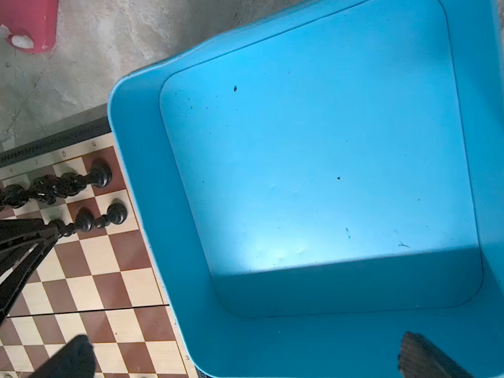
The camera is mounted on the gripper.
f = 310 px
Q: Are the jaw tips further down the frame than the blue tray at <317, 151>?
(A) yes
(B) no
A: A
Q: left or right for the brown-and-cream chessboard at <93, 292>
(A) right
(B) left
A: B
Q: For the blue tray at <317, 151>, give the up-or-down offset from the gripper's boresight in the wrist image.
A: up: 10 millimetres
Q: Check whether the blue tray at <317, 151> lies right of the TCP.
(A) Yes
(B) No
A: A
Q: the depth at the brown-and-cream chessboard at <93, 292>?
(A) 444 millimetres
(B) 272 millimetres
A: B
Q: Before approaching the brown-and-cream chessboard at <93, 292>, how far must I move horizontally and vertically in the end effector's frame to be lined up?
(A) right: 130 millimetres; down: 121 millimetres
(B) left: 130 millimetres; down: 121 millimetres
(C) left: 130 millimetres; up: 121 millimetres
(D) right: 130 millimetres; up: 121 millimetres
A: B
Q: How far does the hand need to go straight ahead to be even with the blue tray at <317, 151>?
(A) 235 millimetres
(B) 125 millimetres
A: B
